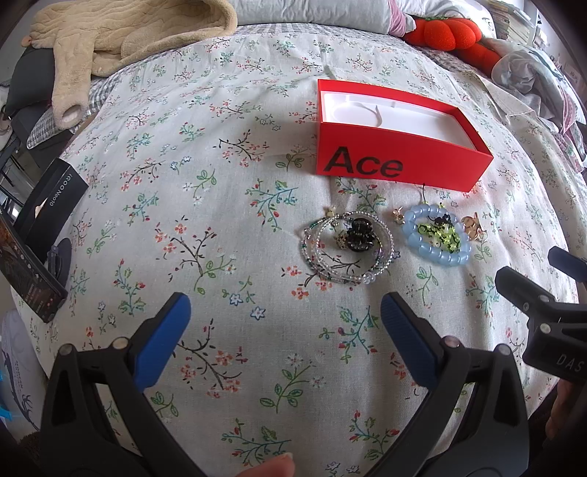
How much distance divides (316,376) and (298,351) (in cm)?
2.1

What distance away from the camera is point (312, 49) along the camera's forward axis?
0.352 metres

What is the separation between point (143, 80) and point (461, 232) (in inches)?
26.28

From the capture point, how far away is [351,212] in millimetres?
183

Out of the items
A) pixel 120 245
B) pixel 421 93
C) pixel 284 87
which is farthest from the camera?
pixel 421 93

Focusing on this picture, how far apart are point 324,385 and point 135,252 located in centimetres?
18.2

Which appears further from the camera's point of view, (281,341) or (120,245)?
(120,245)

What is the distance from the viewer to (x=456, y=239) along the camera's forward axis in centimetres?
15.9

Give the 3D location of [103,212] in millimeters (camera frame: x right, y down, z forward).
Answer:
(-197, -21, 190)

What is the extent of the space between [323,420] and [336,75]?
44.6 centimetres

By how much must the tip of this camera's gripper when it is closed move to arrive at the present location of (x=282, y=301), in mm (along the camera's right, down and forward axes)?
(0, 13, 17)

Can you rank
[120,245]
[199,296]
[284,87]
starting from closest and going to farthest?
1. [199,296]
2. [120,245]
3. [284,87]

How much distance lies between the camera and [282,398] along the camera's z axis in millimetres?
115

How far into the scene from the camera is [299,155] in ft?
0.711

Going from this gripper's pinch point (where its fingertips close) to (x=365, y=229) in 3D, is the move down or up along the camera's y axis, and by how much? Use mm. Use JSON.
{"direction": "up", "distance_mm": 36}

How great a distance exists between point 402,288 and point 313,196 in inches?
4.17

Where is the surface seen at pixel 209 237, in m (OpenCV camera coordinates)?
(-0.061, 0.005, 0.179)

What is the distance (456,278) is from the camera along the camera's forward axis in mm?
142

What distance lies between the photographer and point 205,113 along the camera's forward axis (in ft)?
0.865

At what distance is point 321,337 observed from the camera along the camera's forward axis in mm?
134

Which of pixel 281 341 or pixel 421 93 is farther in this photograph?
pixel 421 93

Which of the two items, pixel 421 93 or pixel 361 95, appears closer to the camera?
pixel 361 95

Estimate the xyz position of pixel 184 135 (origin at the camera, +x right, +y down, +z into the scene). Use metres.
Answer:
(-0.123, -0.120, 0.245)

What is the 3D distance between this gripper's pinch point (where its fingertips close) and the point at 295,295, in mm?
23

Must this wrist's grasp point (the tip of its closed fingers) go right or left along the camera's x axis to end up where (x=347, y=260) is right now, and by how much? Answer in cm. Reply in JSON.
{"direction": "right", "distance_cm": 4.9}

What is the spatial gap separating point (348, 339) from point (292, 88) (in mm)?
309

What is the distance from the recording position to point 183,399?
11.1cm
